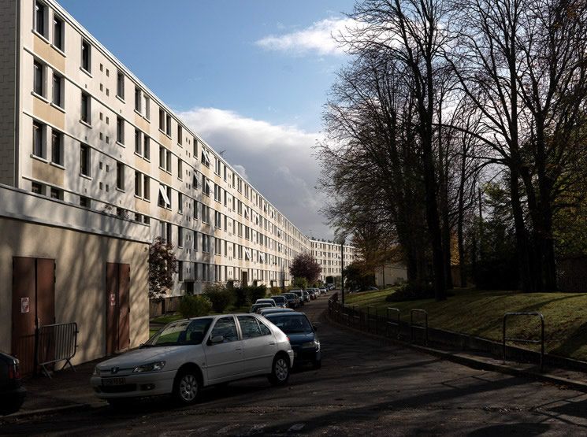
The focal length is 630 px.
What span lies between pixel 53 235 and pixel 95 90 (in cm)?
1971

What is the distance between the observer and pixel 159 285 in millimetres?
36781

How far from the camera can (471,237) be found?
35.7 meters

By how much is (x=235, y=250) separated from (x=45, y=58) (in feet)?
147

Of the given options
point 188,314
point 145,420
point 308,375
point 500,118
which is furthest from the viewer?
point 188,314

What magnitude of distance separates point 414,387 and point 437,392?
2.66 ft

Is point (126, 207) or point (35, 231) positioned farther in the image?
point (126, 207)

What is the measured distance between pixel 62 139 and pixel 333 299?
22839 millimetres

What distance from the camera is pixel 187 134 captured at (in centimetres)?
5256

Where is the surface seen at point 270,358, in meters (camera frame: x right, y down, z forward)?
(-0.45, 2.78, 12.48)

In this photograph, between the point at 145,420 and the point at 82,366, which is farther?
the point at 82,366

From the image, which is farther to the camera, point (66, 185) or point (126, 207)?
point (126, 207)

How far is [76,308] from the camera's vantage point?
16.8m

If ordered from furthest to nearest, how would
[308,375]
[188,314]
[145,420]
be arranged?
[188,314]
[308,375]
[145,420]

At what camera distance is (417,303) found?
31766 mm

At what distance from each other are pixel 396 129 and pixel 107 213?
51.8 ft

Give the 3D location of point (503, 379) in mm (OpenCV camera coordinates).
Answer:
(4176, 3219, 12555)

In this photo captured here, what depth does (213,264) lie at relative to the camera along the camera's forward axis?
195 ft

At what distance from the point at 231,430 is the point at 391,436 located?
2.08 m

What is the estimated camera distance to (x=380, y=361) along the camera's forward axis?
666 inches

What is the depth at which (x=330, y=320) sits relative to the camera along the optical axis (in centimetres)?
3878

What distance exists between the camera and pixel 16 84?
2567 centimetres

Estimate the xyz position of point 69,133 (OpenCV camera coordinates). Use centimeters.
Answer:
(-1072, -408, 3017)
